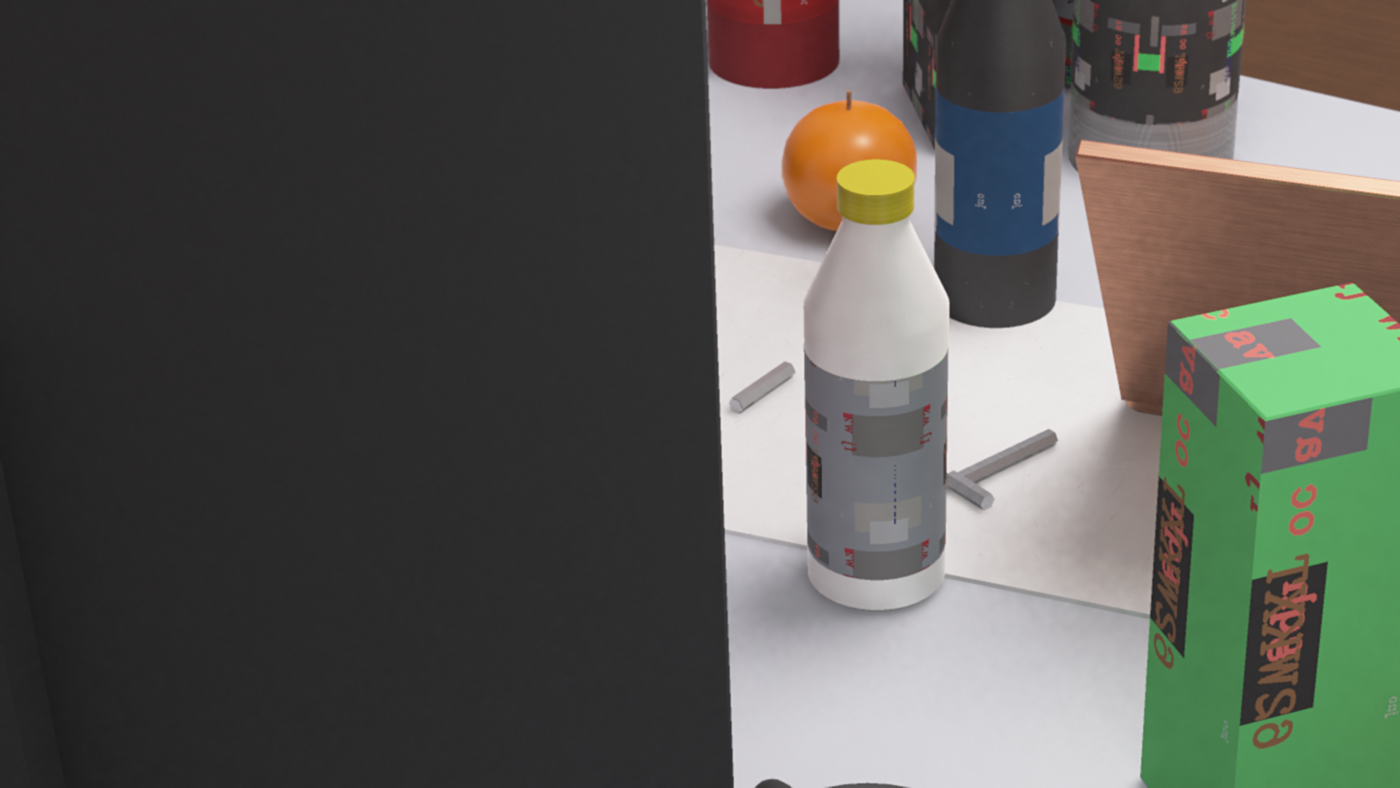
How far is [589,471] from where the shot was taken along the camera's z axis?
83.8cm

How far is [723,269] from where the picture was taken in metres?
1.41

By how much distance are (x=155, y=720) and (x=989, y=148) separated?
542mm

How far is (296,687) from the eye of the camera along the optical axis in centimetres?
89.6

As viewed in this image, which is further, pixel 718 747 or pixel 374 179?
pixel 718 747

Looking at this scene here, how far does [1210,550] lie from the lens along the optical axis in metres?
0.96

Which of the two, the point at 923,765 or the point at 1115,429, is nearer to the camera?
the point at 923,765

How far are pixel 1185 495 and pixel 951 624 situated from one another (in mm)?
199

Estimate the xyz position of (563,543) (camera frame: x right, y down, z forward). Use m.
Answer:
(-0.042, 0.046, 0.853)

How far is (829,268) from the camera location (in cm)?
109.4

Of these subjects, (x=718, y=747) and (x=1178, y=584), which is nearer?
(x=718, y=747)

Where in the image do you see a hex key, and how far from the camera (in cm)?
(996, 465), 123.4 cm

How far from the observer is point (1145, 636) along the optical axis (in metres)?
1.14

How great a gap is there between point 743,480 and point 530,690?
14.45 inches

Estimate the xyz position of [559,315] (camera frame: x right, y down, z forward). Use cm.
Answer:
(-4.1, -2.3, 81.1)

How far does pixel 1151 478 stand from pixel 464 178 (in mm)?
523

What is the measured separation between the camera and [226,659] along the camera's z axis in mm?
894

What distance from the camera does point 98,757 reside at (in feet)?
3.03
